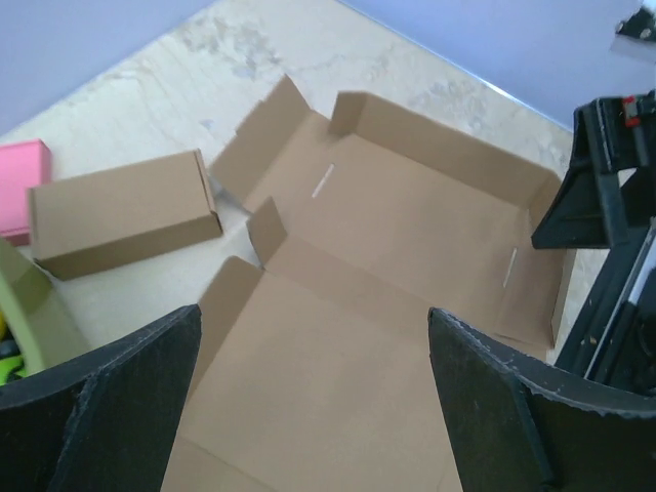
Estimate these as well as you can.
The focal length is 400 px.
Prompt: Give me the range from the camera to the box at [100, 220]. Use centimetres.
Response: Maybe 40.8 centimetres.

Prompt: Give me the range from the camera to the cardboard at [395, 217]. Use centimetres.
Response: Maybe 49.9 centimetres.

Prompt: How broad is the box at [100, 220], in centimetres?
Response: Just about 10.4 centimetres.

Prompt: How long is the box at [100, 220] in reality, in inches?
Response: Around 7.1 inches long.

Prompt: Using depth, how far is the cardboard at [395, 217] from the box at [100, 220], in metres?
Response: 0.329 metres

